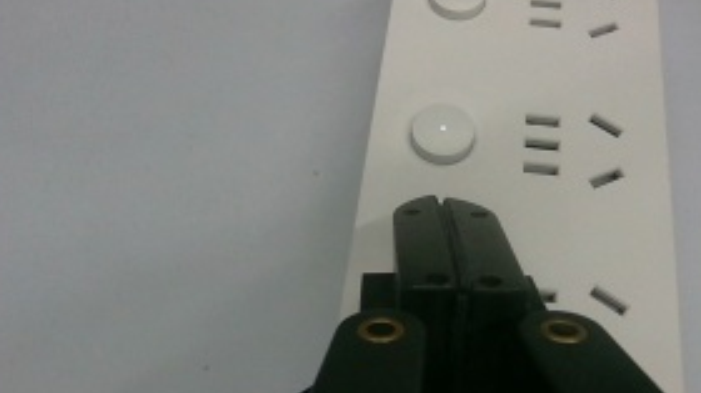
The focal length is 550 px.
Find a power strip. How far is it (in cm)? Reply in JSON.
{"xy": [519, 121], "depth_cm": 12.8}
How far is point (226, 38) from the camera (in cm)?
17.6
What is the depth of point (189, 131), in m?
0.162
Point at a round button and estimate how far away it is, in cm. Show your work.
Position in the image: (441, 126)
Edge pixels: (411, 135), (474, 135)
Size in the image = 474 - 411 = 63 px
Physical size ≈ 1.4 cm
Distance from the camera = focal length × physical size / size in the image = 550 × 1.4 / 63 = 12.2 cm
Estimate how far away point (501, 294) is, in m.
0.078
